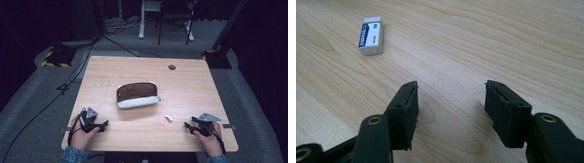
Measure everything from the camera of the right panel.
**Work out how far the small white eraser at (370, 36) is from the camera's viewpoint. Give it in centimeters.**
13.4 cm

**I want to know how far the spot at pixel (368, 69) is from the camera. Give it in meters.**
0.128 m

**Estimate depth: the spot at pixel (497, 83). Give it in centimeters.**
8.6 cm

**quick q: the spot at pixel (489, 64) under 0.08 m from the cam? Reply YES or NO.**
NO

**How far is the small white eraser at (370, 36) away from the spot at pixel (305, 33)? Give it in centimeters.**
7.9 cm

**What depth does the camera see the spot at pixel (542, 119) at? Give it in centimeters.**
6.1 cm

